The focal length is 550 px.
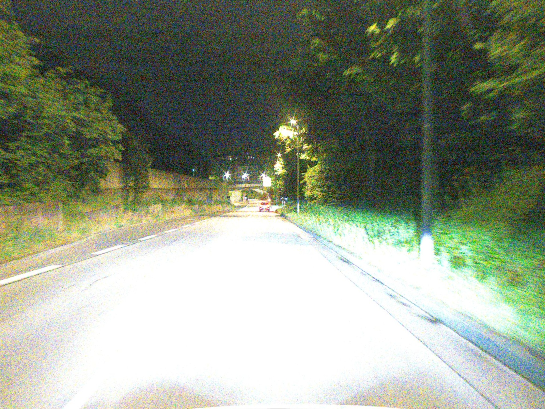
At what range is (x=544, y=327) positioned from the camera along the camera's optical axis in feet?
17.5

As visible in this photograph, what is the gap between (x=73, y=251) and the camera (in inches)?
652

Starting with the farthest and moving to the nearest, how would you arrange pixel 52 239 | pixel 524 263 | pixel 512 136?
1. pixel 52 239
2. pixel 512 136
3. pixel 524 263

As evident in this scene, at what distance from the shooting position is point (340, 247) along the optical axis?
1768cm

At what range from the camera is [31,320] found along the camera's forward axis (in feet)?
23.1

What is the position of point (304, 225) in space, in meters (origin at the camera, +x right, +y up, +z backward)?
(1.91, -1.23, -33.53)

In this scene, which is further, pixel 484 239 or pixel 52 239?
pixel 52 239

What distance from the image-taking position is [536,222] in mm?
9697

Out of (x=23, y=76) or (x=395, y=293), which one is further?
(x=23, y=76)

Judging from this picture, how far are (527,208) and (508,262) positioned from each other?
83.3 inches

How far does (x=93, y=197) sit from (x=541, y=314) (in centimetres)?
3061

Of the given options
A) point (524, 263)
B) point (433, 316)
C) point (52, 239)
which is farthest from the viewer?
point (52, 239)

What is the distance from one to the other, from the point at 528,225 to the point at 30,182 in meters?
16.7

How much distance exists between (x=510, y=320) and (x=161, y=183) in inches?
2334

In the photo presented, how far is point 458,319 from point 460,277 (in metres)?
1.76

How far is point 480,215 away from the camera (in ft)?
39.9

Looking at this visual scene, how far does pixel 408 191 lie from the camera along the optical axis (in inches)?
838

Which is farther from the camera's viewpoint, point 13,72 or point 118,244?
point 118,244

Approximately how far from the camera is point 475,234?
11899mm

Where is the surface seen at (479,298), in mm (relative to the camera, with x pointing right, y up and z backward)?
(2594, -1122, -6888)

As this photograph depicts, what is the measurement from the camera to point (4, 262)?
1241cm

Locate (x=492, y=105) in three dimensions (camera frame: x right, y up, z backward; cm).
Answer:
(585, 250, -1454)

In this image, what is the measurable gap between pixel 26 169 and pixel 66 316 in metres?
13.8
